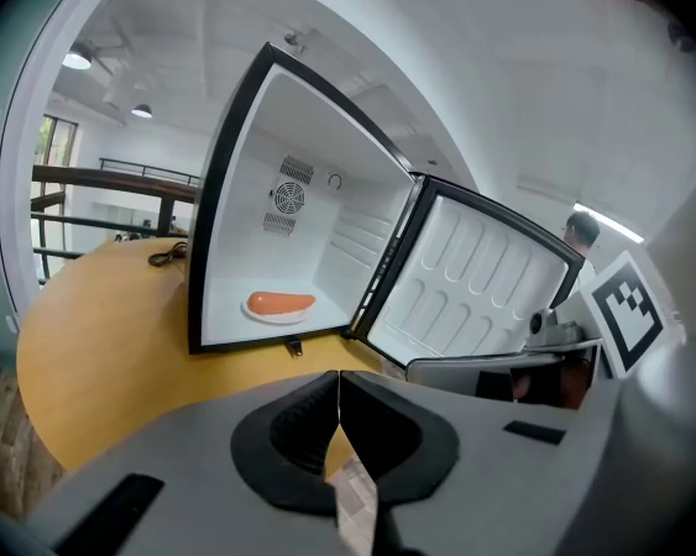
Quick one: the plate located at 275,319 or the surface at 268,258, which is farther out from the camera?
surface at 268,258

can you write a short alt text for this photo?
a robot gripper faces an open mini fridge on a wooden table.

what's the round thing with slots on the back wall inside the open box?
it's a round fan vent.

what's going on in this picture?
a gripper is pointed at a small open fridge with an orange sausage-shaped item on a white plate inside, in a bright room with a person in the background.

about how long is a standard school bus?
around 11 to 12 meters

